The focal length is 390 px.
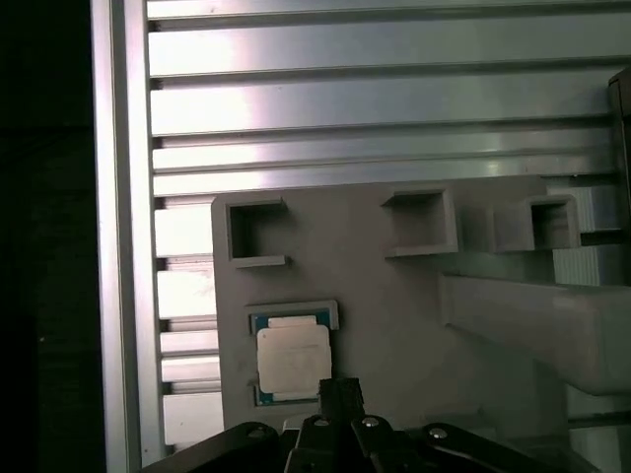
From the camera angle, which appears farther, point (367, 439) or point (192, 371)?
point (192, 371)

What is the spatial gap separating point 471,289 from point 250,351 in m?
0.136

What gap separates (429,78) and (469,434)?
0.739 feet

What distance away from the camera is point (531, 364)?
0.248 meters

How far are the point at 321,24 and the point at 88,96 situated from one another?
1.064m

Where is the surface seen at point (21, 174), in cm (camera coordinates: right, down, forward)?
(-81.7, -18.7, 107.6)

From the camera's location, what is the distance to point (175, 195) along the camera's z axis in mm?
255

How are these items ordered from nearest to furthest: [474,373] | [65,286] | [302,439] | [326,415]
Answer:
[302,439], [326,415], [474,373], [65,286]

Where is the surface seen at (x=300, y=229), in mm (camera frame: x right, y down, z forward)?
(-9, -8, 249)

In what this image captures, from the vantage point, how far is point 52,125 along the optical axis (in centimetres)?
107.3

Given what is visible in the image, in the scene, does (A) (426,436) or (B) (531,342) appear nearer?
(A) (426,436)

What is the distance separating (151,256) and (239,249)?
69mm

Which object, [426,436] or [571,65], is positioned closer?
[426,436]

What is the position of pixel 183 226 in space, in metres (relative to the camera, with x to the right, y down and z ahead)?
(-0.085, -0.010, 0.254)

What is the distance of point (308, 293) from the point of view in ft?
0.812

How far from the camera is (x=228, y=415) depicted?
243mm

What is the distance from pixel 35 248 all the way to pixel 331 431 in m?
1.241

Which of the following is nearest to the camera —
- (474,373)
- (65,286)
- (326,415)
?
(326,415)

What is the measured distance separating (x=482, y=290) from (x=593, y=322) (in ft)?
0.265

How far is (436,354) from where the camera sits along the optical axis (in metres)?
0.247

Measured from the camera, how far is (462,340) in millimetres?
247

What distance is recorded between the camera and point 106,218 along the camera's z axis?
9.89 inches

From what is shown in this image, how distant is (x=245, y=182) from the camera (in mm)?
256
